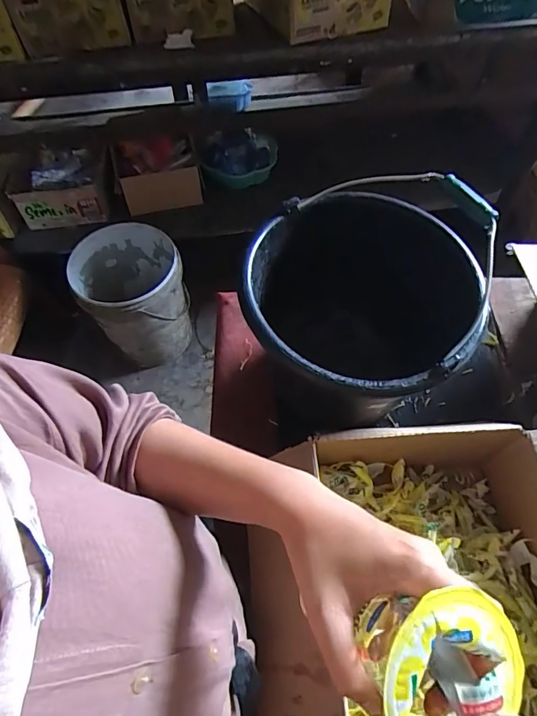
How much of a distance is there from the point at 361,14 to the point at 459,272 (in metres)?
0.78

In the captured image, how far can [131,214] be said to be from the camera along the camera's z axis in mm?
1393

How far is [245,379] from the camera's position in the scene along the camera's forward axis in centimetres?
67.6

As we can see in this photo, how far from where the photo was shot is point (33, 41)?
1.00m

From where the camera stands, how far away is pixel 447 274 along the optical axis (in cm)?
63.1

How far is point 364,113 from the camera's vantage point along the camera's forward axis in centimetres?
138.6

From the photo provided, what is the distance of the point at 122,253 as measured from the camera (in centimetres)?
137.3

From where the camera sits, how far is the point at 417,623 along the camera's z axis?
187 millimetres

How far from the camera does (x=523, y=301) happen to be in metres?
0.75

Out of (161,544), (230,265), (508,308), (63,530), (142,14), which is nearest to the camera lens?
(63,530)

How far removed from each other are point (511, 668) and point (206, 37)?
4.151 ft

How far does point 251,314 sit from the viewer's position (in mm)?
478

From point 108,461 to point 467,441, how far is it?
0.40 metres

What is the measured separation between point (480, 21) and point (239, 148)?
2.348 feet

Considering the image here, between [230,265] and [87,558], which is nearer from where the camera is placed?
[87,558]

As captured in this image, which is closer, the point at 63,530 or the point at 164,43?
the point at 63,530

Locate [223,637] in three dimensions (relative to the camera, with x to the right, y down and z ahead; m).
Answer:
(-0.033, 0.205, 0.325)

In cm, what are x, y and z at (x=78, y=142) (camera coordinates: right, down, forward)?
(-57.5, -65.4, 134.6)

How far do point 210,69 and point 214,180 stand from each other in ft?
1.39

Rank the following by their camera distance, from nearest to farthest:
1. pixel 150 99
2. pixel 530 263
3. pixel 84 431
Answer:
pixel 84 431
pixel 530 263
pixel 150 99

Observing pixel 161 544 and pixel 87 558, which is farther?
pixel 161 544

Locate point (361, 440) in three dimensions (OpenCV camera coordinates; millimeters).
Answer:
(106, 94, 507)

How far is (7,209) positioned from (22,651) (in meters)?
1.40
